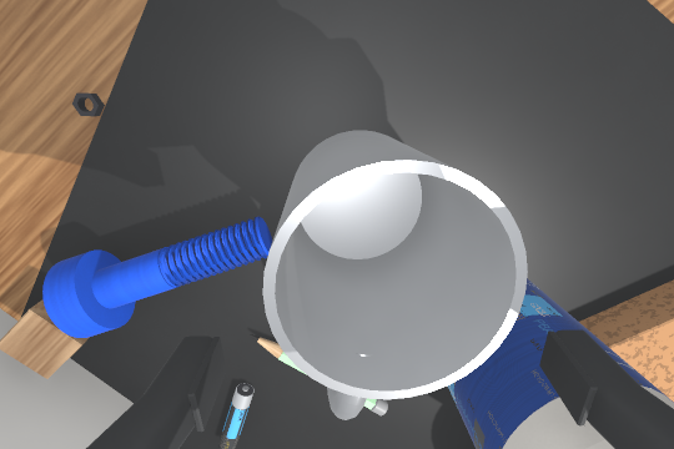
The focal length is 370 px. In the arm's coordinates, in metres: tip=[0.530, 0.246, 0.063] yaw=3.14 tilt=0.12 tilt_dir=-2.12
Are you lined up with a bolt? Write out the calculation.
Bolt: at (101, 289)
Where the gripper would land: (355, 242)
Offset right in the image ≈ -0.115 m
Offset up in the image ≈ -0.008 m
Image right, in the arm's axes = (cos(yaw), sin(yaw)) = (cos(3.14), sin(3.14)) = (-1.000, 0.002)
Image up, in the arm's axes = (-sin(yaw), cos(yaw)) = (-0.002, -1.000)
Move = offset right · image right + offset up · image up = -0.115 · (-1.000, 0.002) + (-0.008) · (-0.002, -1.000) = (0.115, 0.008) m
Target = tip + move = (0.530, 0.246) + (0.115, 0.008) = (0.645, 0.254) m
Length of the move = √(0.115² + 0.008²) = 0.115 m
Lined up (within 0.02 m)? 0.115 ≥ 0.02, so no
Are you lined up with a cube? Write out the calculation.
Cube: at (39, 342)
Where the gripper would land: (355, 242)
Offset right in the image ≈ -0.149 m
Offset up in the image ≈ -0.033 m
Image right, in the arm's axes = (cos(yaw), sin(yaw)) = (cos(3.14), sin(3.14)) = (-1.000, 0.002)
Image up, in the arm's axes = (-sin(yaw), cos(yaw)) = (-0.002, -1.000)
Move = offset right · image right + offset up · image up = -0.149 · (-1.000, 0.002) + (-0.033) · (-0.002, -1.000) = (0.149, 0.033) m
Target = tip + move = (0.530, 0.246) + (0.149, 0.033) = (0.679, 0.279) m
Length of the move = √(0.149² + 0.033²) = 0.153 m
Lined up (within 0.02 m)? 0.153 ≥ 0.02, so no
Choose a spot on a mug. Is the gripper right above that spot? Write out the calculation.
Mug: at (390, 271)
Where the gripper would land: (355, 242)
Offset right in the image ≈ 0.014 m
Offset up in the image ≈ -0.007 m
Image right, in the arm's axes = (cos(yaw), sin(yaw)) = (cos(3.14), sin(3.14)) = (-1.000, 0.002)
Image up, in the arm's axes = (-sin(yaw), cos(yaw)) = (-0.002, -1.000)
Move = offset right · image right + offset up · image up = 0.014 · (-1.000, 0.002) + (-0.007) · (-0.002, -1.000) = (-0.014, 0.007) m
Target = tip + move = (0.530, 0.246) + (-0.014, 0.007) = (0.516, 0.253) m
Length of the move = √((-0.014)² + 0.007²) = 0.016 m
Lined up (within 0.02 m)? 0.016 < 0.02, so yes
